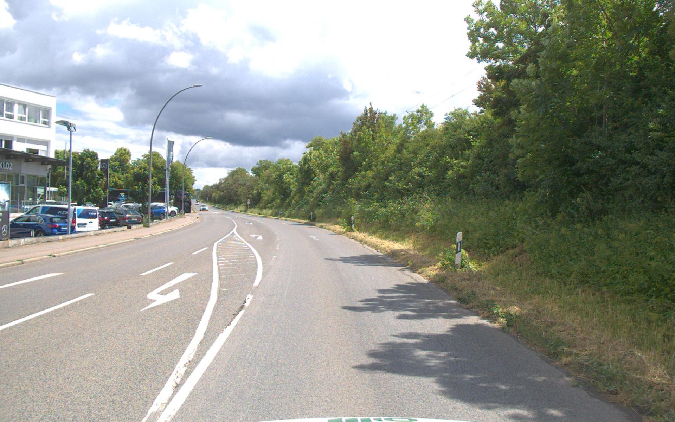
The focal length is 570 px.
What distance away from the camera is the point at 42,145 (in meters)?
52.4

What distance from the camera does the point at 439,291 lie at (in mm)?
10942

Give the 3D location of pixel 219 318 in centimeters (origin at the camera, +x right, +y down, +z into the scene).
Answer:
(-171, 146, 784)

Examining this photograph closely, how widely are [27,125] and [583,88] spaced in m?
52.0

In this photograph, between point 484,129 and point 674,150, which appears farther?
point 484,129

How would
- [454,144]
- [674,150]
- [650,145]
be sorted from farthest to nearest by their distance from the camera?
1. [454,144]
2. [650,145]
3. [674,150]

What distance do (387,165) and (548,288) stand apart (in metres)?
30.1

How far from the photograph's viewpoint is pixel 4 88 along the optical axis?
48403 mm

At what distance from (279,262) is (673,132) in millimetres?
10477

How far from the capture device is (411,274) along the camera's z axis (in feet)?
45.1

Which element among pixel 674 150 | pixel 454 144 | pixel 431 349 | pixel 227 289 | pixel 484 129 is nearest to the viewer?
pixel 431 349

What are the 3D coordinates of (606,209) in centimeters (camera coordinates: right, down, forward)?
(496, 4, 1070)

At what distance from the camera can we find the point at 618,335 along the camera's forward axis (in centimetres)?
652

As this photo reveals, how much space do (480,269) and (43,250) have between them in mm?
14616

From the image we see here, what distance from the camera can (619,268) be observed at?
27.5 ft

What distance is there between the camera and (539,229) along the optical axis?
11.8 metres

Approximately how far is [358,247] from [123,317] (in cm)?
1542

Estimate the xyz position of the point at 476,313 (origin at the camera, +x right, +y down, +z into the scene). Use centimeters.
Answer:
(204, 154, 867)

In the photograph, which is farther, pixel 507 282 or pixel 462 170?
pixel 462 170

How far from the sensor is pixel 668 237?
828cm

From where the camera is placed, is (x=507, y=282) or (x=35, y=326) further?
(x=507, y=282)

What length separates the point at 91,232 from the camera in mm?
27202

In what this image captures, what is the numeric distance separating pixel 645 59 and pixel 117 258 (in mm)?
14960
